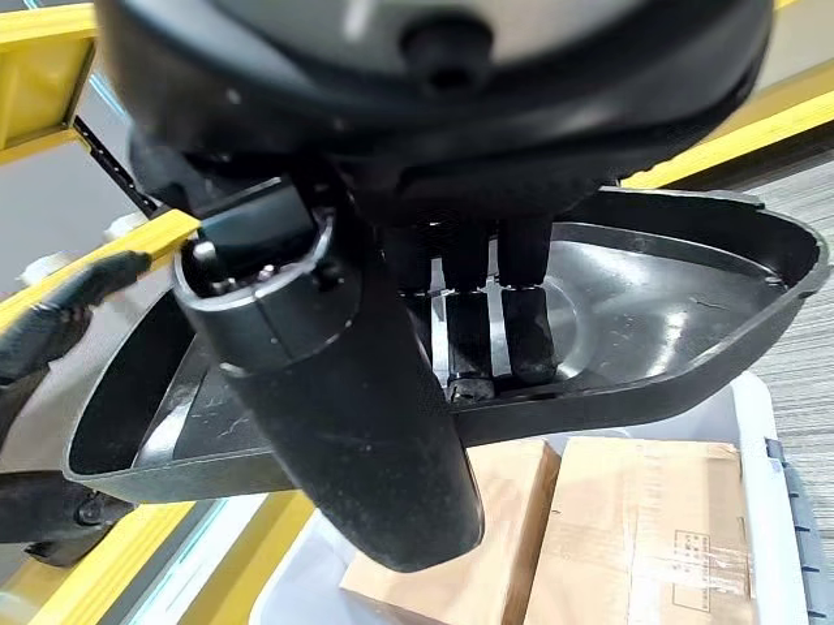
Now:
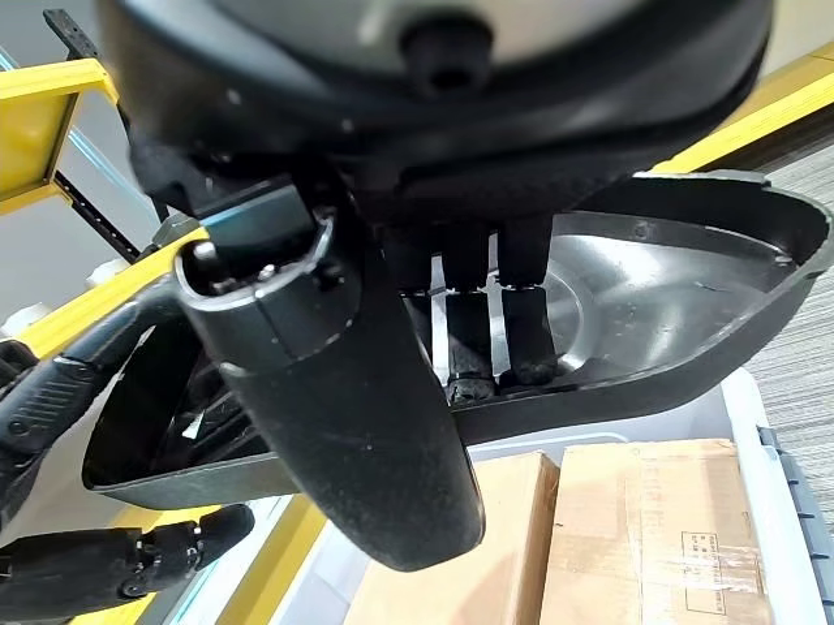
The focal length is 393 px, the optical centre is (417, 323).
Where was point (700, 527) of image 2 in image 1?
[694, 528]
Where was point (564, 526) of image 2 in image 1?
[561, 514]
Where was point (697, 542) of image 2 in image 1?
[690, 541]
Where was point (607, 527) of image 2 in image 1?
[603, 519]
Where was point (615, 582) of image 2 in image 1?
[606, 571]
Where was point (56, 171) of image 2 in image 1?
[76, 115]
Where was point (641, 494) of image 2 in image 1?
[640, 490]
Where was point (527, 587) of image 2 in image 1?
[519, 568]
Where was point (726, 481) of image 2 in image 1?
[725, 485]
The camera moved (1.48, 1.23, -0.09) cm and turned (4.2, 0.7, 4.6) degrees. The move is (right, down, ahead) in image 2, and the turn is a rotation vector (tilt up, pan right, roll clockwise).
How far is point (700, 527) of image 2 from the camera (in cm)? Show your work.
Match in image 1: (694, 528)
Lens distortion: small
Corrected for the turn = (694, 528) rotated by (-4.2, -0.7, -4.6) degrees = (715, 540)
Parallax in x = 715 - 700 = 15 px
Pixels from centre = 715 - 417 = 298 px
Depth = (focal length * move right - pixels from centre * move ahead) / parallax = (393 * 1.48 - 298 * (-0.09)) / 15 = (581.64 - (-26.82)) / 15 = 608.46 / 15 = 40.6 cm
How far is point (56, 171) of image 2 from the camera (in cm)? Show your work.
Match in image 1: (76, 115)
Lens distortion: small
Corrected for the turn = (76, 115) rotated by (-4.2, -0.7, -4.6) degrees = (65, 176)
Parallax in x = 65 - 56 = 9 px, too small to triangulate
Depth by eye: about 83.9 cm
